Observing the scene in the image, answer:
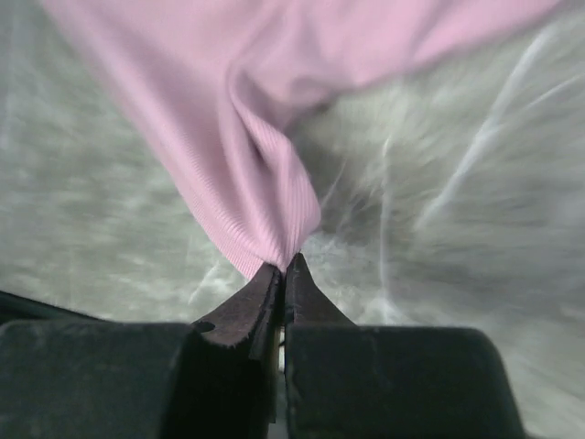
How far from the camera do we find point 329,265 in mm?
204

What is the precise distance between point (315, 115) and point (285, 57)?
0.106 ft

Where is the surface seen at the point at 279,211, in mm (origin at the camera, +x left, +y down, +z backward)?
(5, -3, -150)

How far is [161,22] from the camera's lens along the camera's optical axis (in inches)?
8.09

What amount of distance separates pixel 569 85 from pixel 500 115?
0.03 meters

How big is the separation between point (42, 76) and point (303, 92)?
18.5 cm

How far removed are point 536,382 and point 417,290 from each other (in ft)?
0.25

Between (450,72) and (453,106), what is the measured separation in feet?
0.05

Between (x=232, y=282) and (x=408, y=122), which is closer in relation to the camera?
(x=408, y=122)

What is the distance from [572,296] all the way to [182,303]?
0.22 meters

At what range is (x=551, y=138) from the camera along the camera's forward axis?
0.514 feet

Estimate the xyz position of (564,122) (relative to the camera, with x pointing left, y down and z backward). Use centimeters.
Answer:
(-11.9, -4.3, -15.4)

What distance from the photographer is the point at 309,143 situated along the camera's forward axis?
193 mm

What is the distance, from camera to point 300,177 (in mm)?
155

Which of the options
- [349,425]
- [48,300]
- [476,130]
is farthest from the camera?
[48,300]

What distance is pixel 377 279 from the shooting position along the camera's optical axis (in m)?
0.20

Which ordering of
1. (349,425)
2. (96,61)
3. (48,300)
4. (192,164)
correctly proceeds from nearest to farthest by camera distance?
(349,425) < (192,164) < (96,61) < (48,300)

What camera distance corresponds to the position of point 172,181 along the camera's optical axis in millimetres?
226

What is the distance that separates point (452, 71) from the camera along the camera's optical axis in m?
0.16

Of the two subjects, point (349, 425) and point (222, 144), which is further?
point (222, 144)

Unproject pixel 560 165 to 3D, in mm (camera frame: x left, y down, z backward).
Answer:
(-121, -24, -158)

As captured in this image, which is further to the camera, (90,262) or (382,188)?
(90,262)

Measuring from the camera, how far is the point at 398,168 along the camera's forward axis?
18.1 centimetres
